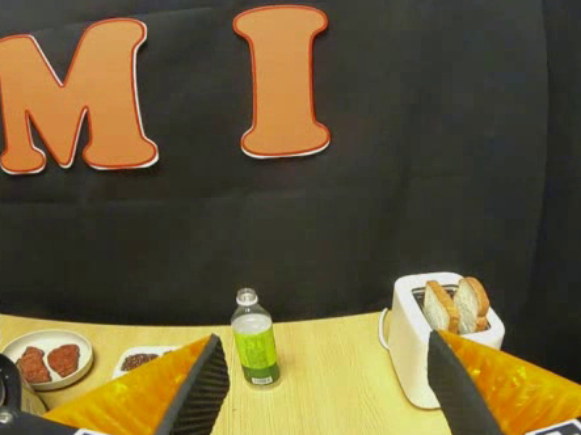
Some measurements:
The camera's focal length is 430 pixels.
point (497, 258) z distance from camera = 89cm
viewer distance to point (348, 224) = 83cm
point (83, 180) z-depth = 76cm
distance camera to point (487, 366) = 12cm
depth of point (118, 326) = 86cm
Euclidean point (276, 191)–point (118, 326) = 50cm
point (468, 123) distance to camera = 77cm
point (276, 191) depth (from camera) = 80cm
